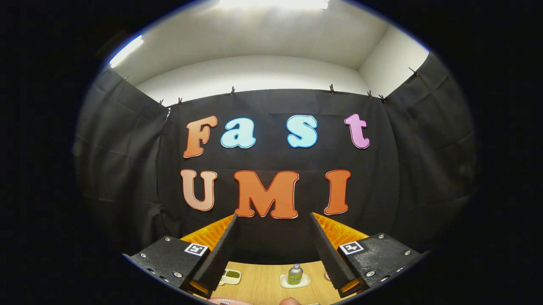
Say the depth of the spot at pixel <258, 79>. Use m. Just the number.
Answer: 1.150
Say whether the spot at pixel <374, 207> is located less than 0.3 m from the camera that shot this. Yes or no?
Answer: no
